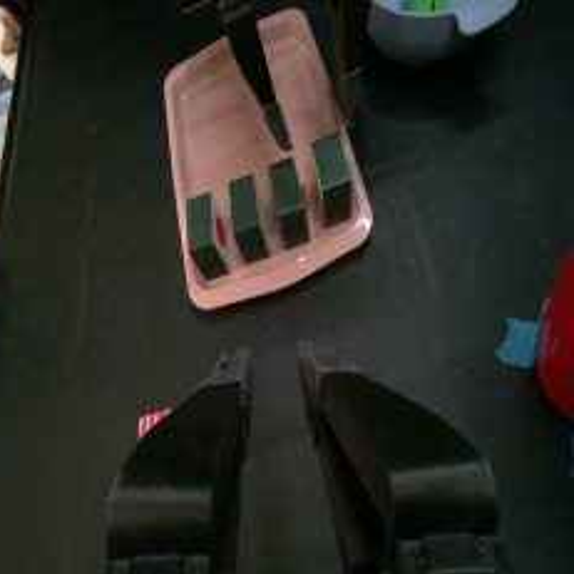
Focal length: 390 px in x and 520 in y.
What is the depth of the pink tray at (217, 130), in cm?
34.9
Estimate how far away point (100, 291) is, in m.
0.35
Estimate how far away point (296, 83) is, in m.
0.36
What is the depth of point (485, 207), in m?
0.28
